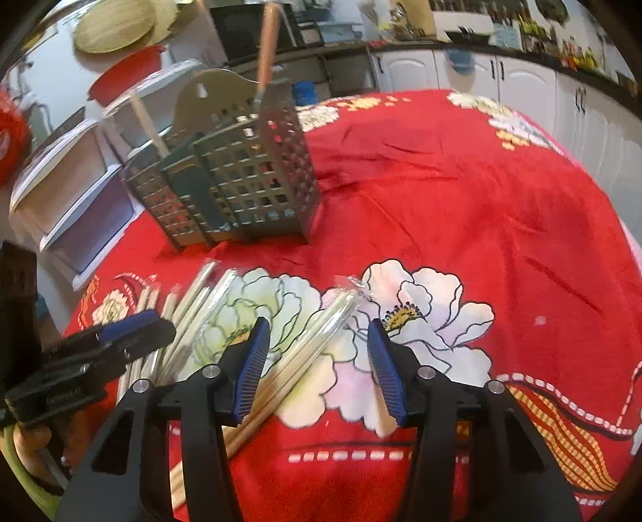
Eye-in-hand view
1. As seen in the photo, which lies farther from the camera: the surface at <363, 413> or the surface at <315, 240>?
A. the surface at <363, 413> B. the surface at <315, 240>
B.
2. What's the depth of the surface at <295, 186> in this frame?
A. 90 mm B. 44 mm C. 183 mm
C.
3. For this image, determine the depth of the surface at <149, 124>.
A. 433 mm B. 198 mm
B.
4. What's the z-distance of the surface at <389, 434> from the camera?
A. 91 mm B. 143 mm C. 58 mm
A.
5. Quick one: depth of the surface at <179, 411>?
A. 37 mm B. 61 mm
B.
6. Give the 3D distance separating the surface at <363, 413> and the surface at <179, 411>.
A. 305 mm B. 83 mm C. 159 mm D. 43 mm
B.
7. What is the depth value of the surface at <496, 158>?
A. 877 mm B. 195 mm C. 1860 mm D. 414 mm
B.
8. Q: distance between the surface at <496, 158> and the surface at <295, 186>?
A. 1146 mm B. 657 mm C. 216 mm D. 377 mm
C.
